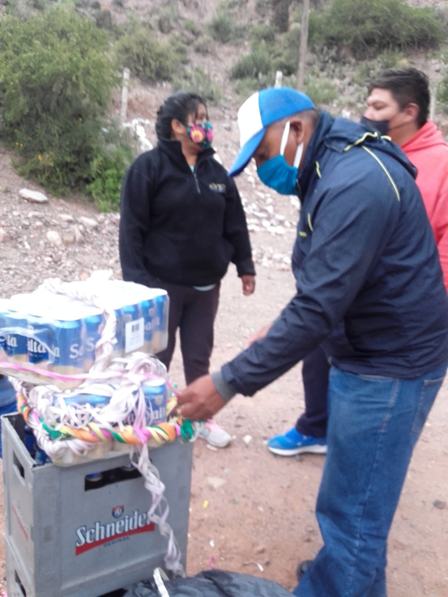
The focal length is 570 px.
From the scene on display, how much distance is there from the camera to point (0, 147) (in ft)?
28.3

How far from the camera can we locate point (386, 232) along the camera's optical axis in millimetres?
1710

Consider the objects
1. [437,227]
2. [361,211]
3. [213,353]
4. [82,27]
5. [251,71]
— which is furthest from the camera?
[251,71]

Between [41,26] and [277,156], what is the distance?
8.30 m

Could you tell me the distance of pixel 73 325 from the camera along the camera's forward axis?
1.57 meters

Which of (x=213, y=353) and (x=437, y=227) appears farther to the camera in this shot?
(x=213, y=353)

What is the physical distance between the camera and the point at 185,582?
1623mm

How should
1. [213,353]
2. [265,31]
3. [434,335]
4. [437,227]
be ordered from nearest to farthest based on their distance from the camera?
[434,335]
[437,227]
[213,353]
[265,31]

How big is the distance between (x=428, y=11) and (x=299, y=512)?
84.0ft

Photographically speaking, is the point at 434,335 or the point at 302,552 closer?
the point at 434,335

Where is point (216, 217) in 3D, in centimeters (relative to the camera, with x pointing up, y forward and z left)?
(45, 320, 4)

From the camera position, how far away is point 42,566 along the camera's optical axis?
61.1 inches

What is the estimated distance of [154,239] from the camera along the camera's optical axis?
10.3 feet

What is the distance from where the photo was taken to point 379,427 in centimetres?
195

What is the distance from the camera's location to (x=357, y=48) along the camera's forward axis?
74.2ft

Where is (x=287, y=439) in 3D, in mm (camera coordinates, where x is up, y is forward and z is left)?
(-875, 3510, -395)

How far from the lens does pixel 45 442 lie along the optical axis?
57.7 inches

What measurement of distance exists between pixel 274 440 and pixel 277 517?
61 centimetres

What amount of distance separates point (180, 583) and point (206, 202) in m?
2.01

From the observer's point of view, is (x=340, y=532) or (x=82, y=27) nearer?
(x=340, y=532)

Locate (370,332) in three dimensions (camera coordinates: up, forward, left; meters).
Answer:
(-0.11, 1.91, -0.49)

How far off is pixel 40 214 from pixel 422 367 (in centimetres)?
647

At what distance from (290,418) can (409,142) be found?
2.06 m
